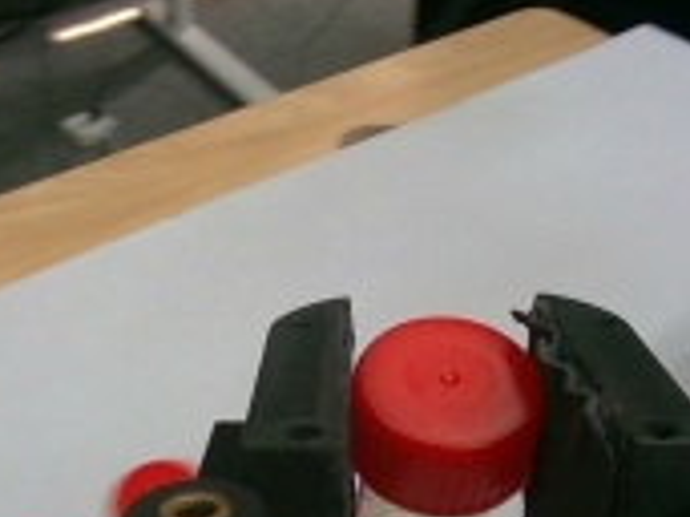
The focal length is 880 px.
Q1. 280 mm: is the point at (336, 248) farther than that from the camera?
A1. yes

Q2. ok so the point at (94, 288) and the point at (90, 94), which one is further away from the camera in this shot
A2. the point at (90, 94)

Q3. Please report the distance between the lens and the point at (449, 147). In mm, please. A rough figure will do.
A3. 525 mm

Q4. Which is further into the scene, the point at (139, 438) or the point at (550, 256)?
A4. the point at (550, 256)

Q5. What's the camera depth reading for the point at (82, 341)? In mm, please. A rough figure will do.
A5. 389 mm

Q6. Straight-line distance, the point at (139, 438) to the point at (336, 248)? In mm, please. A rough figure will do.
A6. 148 mm

